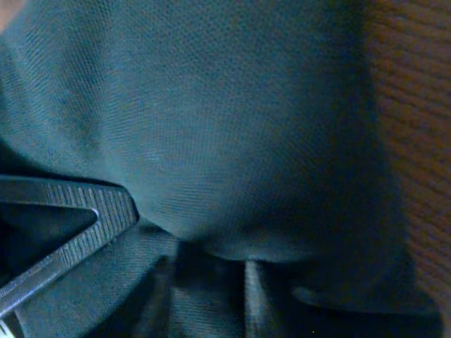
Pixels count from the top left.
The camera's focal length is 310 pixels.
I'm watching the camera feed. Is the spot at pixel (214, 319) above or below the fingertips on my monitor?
Below.
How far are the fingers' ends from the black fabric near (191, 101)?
5.4 centimetres.
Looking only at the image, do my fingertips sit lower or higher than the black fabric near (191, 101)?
Lower.
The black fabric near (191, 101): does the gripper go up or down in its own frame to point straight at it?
Up.
